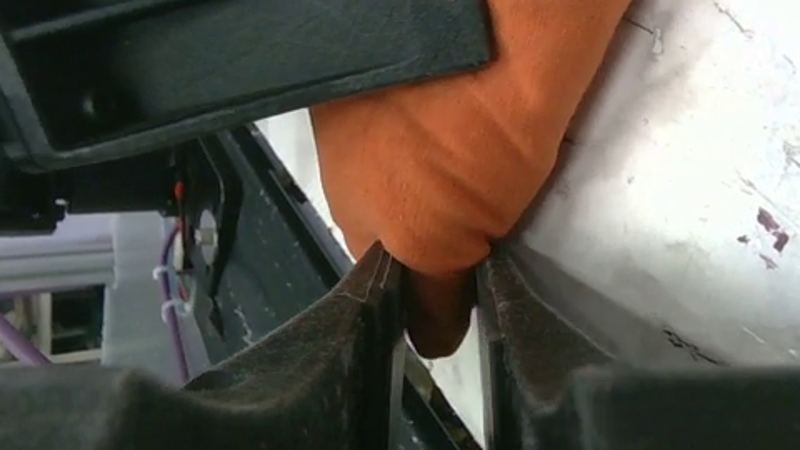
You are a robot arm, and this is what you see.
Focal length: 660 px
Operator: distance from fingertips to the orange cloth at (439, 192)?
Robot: Roughly 0.027 meters.
